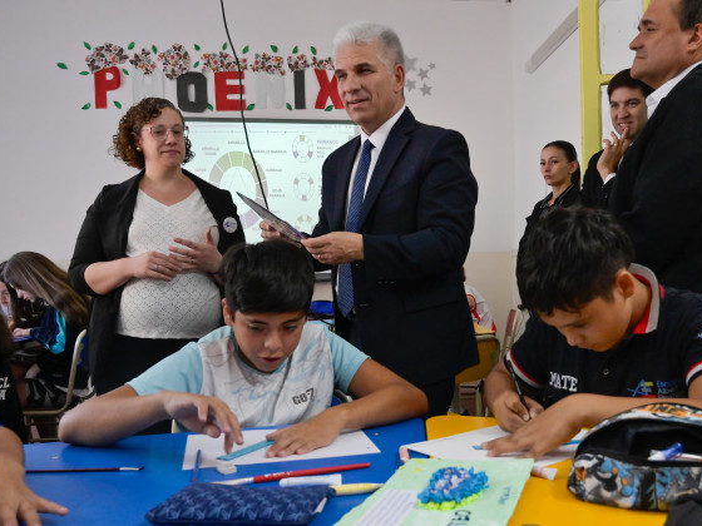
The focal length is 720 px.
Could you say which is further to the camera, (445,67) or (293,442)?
(445,67)

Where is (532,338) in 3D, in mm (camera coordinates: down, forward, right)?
(166, 1596, 397)

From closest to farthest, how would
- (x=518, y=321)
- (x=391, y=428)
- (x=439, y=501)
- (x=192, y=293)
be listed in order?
(x=439, y=501) < (x=391, y=428) < (x=192, y=293) < (x=518, y=321)

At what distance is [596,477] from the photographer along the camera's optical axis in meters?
0.95

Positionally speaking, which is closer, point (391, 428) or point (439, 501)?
point (439, 501)

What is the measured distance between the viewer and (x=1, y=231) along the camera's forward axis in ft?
17.3

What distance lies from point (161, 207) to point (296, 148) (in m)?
3.12

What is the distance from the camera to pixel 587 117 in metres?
2.82

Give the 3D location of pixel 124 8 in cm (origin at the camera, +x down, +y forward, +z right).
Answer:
(-189, 532, -167)

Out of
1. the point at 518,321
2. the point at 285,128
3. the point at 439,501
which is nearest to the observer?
the point at 439,501

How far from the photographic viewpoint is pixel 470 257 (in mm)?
5695

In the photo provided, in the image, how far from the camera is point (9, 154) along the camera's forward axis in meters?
5.25

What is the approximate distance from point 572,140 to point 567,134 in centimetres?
13

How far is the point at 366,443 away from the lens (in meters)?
1.32

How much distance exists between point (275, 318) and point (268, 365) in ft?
0.43

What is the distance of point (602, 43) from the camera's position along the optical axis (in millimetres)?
3040

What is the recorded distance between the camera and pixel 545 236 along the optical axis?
4.39ft

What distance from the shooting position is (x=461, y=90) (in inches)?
222

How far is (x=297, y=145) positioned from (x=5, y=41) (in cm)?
225

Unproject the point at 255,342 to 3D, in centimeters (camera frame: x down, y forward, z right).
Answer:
(17, 153, -20)

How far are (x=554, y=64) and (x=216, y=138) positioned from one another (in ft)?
7.96

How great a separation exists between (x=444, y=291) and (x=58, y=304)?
2245 millimetres

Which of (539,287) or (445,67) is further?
(445,67)
